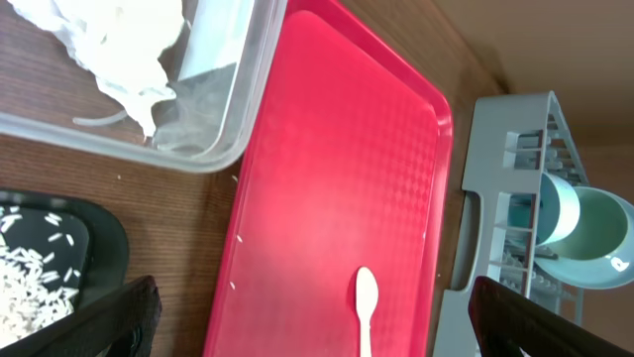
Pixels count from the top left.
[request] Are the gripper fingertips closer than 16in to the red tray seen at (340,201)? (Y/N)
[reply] Y.
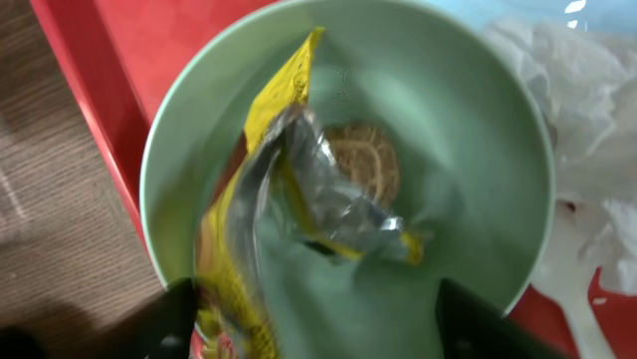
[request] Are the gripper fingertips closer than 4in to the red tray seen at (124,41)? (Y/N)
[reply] N.
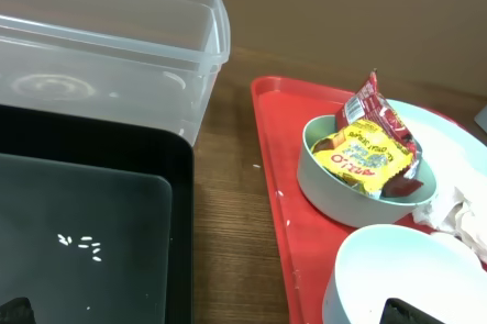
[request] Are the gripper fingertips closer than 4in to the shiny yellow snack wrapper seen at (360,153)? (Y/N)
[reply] N.
